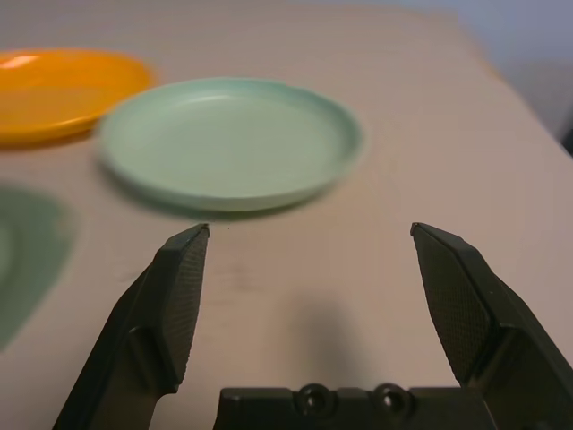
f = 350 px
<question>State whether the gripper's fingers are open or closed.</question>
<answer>Open, spread apart</answer>
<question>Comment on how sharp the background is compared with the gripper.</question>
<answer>The gripper is fairly sharp, while the tabletop and the items on it are blurry.</answer>
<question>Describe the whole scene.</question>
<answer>A pale mint green plate and an orange plate sit close together on a light, pinkish-beige tabletop, with part of a darker green item at the left edge. Two black gripper fingers reach in from the bottom of the view, with nothing held between them.</answer>
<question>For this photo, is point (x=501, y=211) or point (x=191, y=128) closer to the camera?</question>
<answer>point (x=501, y=211)</answer>
